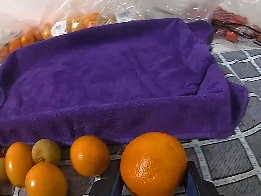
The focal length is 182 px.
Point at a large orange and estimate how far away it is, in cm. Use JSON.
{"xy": [153, 166], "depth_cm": 8.9}
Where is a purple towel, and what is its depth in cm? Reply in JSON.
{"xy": [106, 84], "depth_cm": 20.6}
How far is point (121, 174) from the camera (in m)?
0.102
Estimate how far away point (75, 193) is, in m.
0.124
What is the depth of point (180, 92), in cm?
18.2
